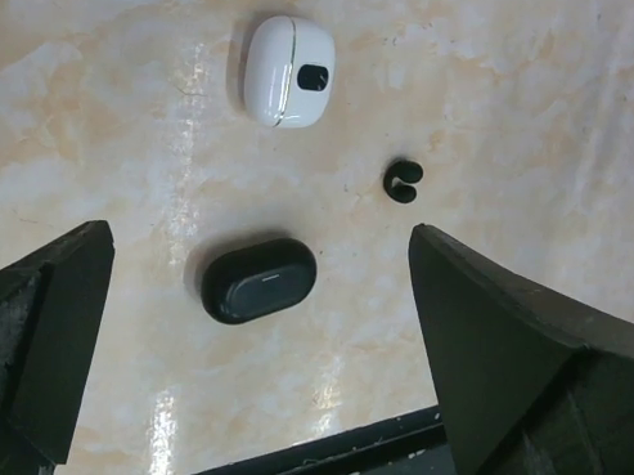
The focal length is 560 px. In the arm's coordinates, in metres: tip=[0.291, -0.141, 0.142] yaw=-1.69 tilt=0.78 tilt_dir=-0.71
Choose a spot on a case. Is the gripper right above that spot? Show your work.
Case: at (260, 282)
Where the gripper would land: (123, 149)
Gap right in the image ≈ 0.061 m
Gap up in the image ≈ -0.072 m
Image right, in the arm's axes = (cos(yaw), sin(yaw)) = (cos(-1.69), sin(-1.69)) = (-0.119, -0.993)
Image up, in the arm's axes = (-sin(yaw), cos(yaw)) = (0.993, -0.119)
Move = gap right × image right + gap up × image up = 0.061 × (-0.119, -0.993) + (-0.072) × (0.993, -0.119) = (-0.079, -0.052) m
New position = tip + move = (0.291, -0.141) + (-0.079, -0.052) = (0.212, -0.193) m
Length of the move = √((-0.079)² + (-0.052)²) = 0.095 m
Lined up (within 0.02 m)? 0.095 ≥ 0.02, so no
